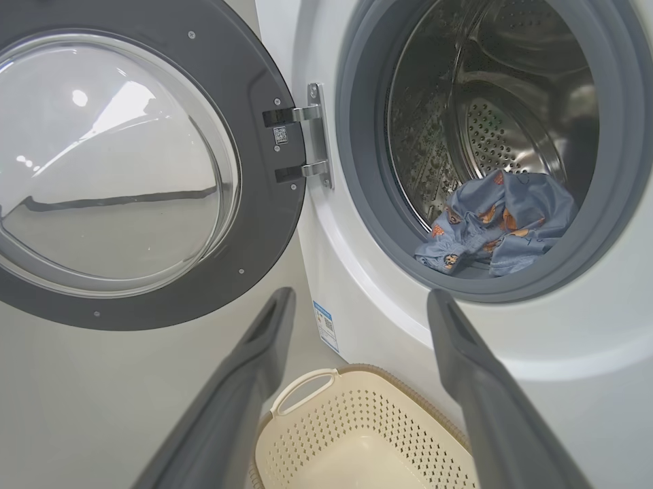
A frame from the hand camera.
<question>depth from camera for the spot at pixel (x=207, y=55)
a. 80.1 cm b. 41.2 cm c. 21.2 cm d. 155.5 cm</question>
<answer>b.</answer>
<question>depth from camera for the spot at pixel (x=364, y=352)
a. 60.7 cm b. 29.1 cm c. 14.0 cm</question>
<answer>a.</answer>
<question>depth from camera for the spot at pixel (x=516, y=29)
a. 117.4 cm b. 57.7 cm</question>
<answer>b.</answer>
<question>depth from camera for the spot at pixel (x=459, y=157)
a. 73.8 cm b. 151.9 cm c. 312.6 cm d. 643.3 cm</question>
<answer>a.</answer>
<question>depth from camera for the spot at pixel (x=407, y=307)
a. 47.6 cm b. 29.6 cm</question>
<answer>a.</answer>
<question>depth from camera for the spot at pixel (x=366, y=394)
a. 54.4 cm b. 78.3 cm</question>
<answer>a.</answer>
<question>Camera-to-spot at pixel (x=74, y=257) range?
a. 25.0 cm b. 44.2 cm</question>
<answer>b.</answer>
